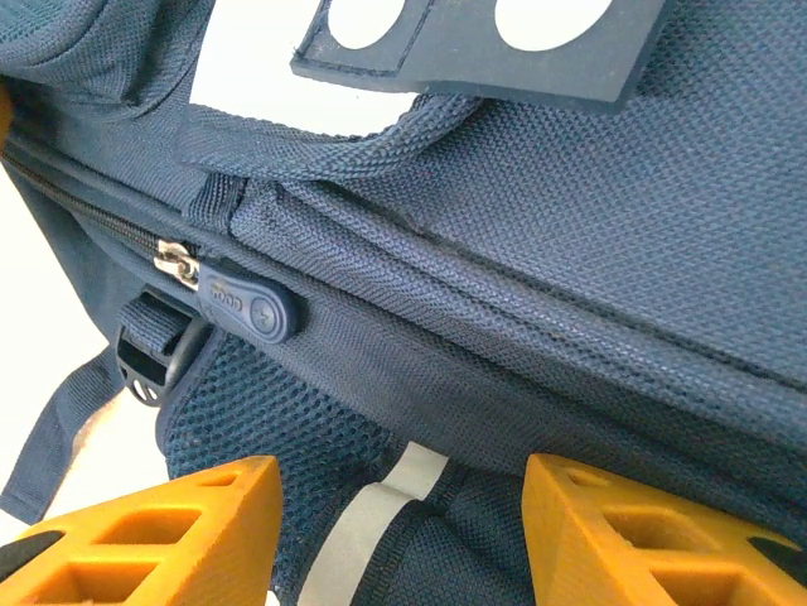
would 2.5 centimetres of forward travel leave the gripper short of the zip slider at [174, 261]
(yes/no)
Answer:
yes
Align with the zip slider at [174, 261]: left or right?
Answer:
left
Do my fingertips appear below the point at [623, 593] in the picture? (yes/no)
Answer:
no
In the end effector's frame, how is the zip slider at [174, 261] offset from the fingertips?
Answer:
left 6.0 centimetres; up 2.3 centimetres; forward 5.0 centimetres
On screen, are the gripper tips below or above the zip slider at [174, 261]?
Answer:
below
